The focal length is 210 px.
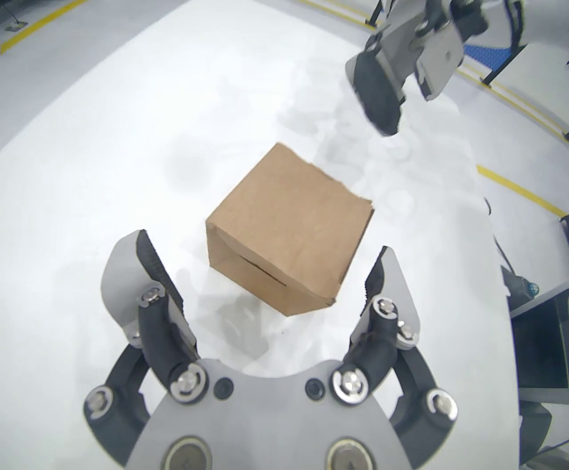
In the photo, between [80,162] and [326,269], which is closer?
[326,269]

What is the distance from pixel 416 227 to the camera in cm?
26.3

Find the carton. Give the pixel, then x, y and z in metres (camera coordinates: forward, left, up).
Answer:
[288,230], at (0.118, -0.009, 0.004)

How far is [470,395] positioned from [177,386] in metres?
0.28

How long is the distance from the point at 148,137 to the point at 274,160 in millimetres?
165

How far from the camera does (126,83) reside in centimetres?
24.3

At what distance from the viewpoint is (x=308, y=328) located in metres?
0.18

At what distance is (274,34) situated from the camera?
367mm

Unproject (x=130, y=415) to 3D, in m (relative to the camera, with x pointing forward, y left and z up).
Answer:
(0.060, 0.043, -0.054)

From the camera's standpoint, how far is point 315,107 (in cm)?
30.8

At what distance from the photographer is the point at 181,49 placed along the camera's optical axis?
291mm

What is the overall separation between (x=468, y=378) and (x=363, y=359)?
237 millimetres

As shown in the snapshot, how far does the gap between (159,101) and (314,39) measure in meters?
0.35

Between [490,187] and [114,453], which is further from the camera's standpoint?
[490,187]

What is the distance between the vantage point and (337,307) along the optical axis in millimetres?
193

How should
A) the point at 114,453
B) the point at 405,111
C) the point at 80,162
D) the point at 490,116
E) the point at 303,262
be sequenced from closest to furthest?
the point at 114,453
the point at 303,262
the point at 80,162
the point at 405,111
the point at 490,116

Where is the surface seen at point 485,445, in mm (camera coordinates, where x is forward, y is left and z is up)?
(172, -205, -198)

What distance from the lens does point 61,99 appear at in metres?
0.21
